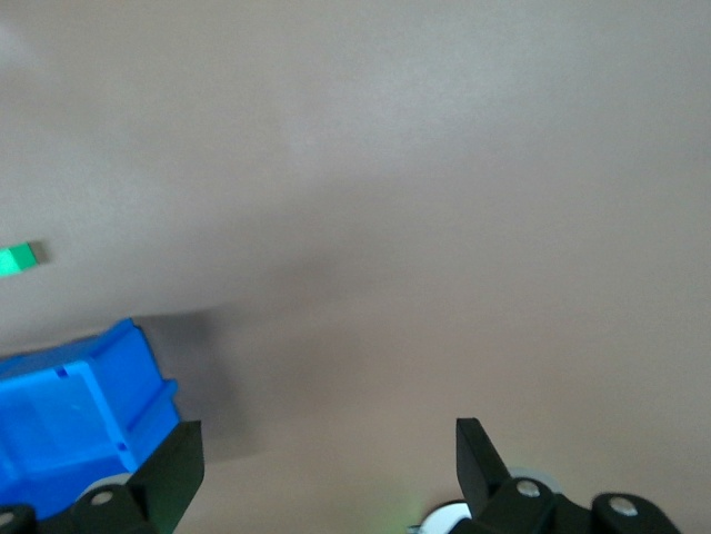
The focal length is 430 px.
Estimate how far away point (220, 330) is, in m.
0.662
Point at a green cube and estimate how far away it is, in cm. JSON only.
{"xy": [18, 258], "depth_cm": 60.6}
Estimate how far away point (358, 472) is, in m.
0.731
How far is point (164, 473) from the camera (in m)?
0.119
